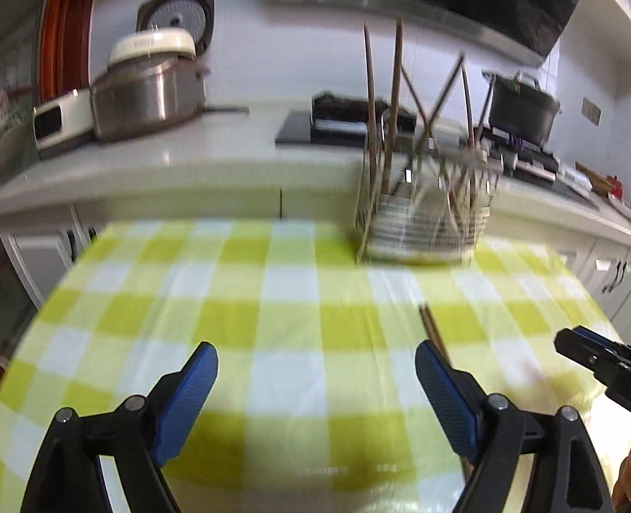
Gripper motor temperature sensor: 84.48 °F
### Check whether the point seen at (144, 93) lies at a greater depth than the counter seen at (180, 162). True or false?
true

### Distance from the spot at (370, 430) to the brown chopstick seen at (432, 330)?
11.7 centimeters

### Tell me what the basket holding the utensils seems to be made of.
Metal wire

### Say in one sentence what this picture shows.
The picture shows a kitchen seen past black and blue gripper fingers, with a basket of utensils on a checked tablecloth.

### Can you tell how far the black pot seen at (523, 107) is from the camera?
47.9 centimeters

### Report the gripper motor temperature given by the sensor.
The gripper motor temperature reads 84.48 °F.

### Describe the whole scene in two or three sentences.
A table with a green and white checked covering fills the foreground, with a wire basket holding chopsticks and other utensils near its far edge. Behind it is a pale kitchen counter with a metal pot on the left and a dark pot on a stove to the right. Black gripper fingers with blue pads reach in from the bottom of the view.

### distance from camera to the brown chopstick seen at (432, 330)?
24.4 centimeters

